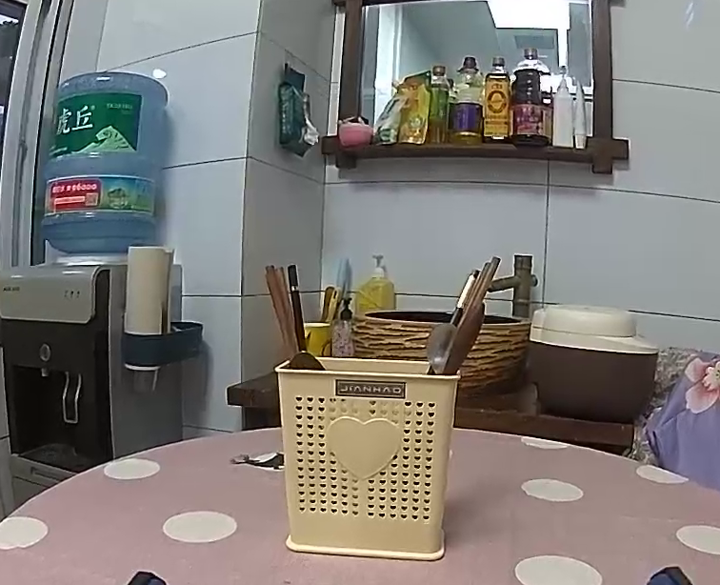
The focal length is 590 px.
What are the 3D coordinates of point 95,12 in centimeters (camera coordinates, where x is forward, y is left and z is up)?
(137.1, 72.4, 80.0)

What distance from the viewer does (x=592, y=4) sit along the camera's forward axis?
1.331 m

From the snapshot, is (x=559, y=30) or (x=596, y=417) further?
(x=559, y=30)

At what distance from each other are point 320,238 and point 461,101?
1.742 feet

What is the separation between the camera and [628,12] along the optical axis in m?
1.332

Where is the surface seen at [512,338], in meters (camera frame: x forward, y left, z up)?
(1.111, -0.296, -0.085)

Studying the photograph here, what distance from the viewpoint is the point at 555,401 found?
0.973m

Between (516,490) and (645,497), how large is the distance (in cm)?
15.1

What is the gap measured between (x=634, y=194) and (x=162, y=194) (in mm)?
1138

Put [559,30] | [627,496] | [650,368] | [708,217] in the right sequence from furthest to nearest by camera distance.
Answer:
[559,30] → [708,217] → [650,368] → [627,496]

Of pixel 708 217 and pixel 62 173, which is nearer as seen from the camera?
pixel 62 173

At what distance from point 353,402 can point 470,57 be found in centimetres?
124.0

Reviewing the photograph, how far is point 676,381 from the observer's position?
96.0cm

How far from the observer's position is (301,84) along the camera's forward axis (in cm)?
141.5

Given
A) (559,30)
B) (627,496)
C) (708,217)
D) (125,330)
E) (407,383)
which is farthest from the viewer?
(559,30)

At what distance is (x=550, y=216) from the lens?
141.9 cm

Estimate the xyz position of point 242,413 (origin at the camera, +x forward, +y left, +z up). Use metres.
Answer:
(1.256, 0.261, -0.259)

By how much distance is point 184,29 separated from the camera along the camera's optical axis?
51.27 inches

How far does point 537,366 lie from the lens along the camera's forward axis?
994 millimetres

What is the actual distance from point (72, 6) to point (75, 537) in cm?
138.9

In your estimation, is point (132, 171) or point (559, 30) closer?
point (132, 171)

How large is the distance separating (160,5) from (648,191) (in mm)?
1315

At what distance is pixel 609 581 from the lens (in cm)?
39.5
